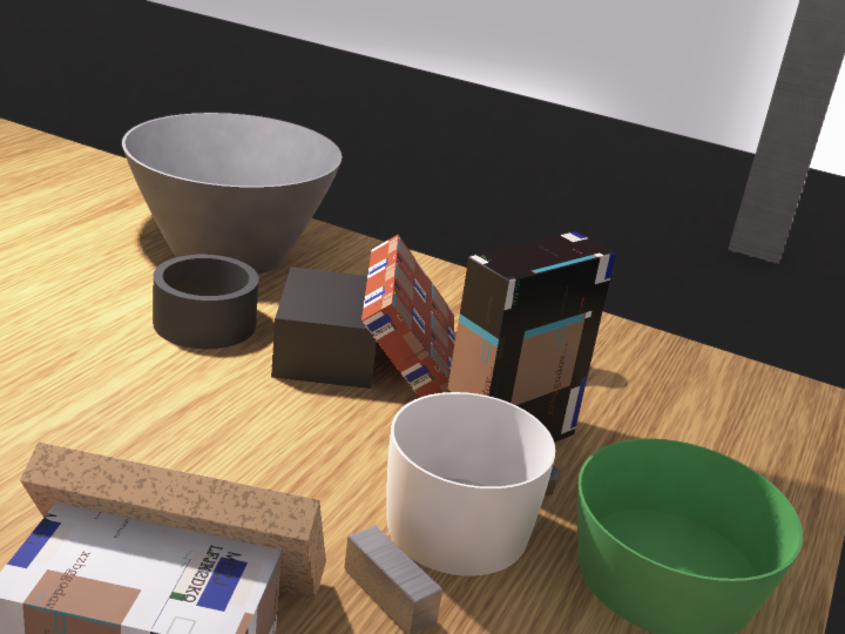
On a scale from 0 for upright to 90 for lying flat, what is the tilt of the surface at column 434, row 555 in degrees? 7
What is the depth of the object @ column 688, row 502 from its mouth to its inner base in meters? 0.055
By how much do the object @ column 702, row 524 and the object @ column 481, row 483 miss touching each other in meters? 0.019
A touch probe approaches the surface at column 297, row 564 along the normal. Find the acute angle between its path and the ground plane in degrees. 27
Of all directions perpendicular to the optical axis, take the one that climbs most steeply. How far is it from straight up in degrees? 28
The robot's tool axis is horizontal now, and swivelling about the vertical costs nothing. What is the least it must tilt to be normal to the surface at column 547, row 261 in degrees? 90
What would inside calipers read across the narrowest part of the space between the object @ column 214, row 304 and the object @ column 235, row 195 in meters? 0.028
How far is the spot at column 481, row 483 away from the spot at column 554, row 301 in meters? 0.146
